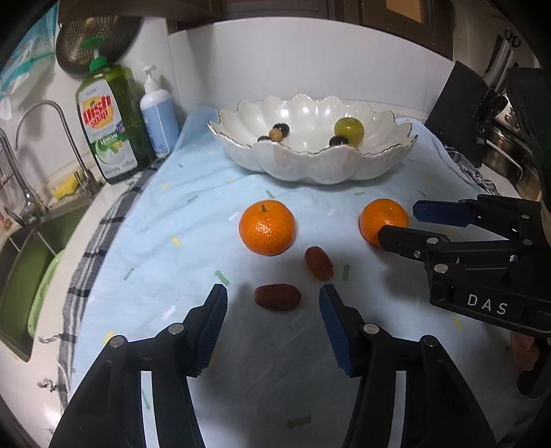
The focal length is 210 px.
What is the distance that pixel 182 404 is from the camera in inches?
1.56

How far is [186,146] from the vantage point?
1.132ft

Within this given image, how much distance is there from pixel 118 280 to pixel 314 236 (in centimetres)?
18.9

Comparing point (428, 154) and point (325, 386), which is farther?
point (428, 154)

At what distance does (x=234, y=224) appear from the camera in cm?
20.0

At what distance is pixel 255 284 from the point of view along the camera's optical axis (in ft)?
0.51

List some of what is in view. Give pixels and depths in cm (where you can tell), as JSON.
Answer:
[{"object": "blue pump bottle", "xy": [158, 116], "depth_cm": 28.3}, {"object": "light blue cloth", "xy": [172, 214], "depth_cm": 21.7}, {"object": "green dish soap bottle", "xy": [104, 120]}, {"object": "black knife block", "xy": [461, 110]}, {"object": "white scalloped bowl", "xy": [310, 165], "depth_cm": 18.4}]

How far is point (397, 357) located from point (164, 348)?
8.4 cm

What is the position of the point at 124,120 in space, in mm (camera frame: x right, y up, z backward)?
(-243, 186, -246)

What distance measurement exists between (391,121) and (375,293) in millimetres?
277

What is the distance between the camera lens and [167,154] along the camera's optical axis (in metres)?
0.34

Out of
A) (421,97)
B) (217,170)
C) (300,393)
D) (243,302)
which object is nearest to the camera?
(300,393)

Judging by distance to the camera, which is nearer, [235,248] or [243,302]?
[243,302]

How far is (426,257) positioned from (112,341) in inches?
6.11

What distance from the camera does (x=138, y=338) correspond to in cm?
12.2

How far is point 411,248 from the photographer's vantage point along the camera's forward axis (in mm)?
107

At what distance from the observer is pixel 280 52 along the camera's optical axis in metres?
0.29

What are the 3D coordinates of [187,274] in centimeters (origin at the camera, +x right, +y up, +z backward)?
(-7.1, -3.3, -16.3)
